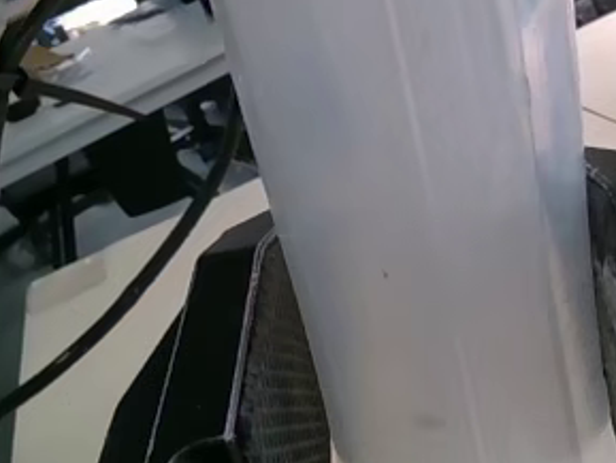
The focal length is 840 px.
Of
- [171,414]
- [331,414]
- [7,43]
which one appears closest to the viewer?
[171,414]

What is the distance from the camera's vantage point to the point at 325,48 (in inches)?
2.85

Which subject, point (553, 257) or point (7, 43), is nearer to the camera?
point (553, 257)

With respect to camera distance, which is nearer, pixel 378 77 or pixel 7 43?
pixel 378 77

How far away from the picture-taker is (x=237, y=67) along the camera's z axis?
0.078 m

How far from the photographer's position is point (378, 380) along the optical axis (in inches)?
3.38

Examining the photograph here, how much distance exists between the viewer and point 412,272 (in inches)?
3.12

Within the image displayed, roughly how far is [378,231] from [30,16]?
18.4cm

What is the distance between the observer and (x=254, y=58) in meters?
0.076

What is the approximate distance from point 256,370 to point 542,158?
1.25 inches

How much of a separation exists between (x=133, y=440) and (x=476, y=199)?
3.6 cm

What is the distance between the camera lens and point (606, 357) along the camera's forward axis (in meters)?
0.084

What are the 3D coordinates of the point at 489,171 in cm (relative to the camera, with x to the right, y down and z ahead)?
(1.6, -0.5, 7.5)

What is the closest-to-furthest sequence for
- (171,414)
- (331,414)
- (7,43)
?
(171,414)
(331,414)
(7,43)

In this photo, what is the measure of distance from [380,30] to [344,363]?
0.035 metres

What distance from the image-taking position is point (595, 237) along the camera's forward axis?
8.1 centimetres

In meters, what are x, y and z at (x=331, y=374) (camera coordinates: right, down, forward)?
(0.003, 0.015, 0.089)

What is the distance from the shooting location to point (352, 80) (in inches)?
2.87

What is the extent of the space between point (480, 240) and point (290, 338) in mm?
22

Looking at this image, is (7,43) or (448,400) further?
(7,43)

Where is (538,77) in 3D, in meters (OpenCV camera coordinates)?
(0.020, -0.014, 0.073)

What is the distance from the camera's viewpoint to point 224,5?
7.5cm
